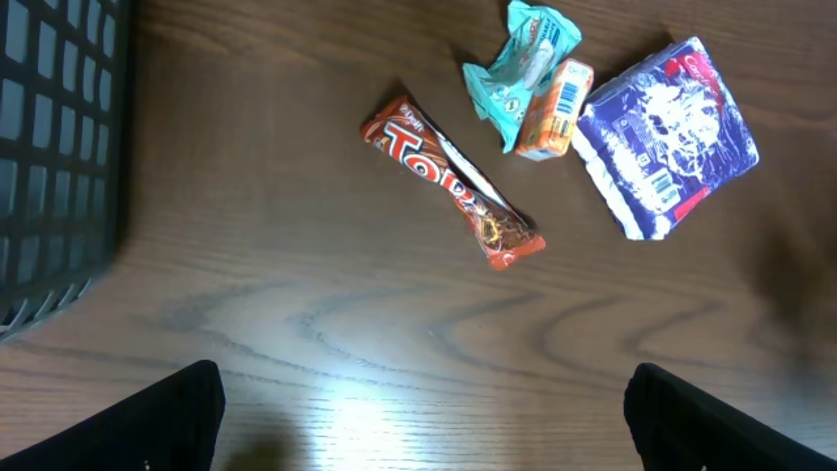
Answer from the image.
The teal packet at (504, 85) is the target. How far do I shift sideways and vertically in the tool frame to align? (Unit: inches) 2.5 inches to the right, 1.3 inches up.
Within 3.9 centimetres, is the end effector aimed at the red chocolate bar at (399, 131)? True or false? True.
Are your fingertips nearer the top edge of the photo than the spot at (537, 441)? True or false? True.
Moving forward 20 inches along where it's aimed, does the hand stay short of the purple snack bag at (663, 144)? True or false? False.
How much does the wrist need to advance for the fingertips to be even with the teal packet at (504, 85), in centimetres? 27.8 centimetres.
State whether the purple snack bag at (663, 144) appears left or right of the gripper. Right.
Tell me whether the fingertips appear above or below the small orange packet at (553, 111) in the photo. Below.
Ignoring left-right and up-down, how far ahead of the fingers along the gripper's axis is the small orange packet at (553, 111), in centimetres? 26.8 centimetres.
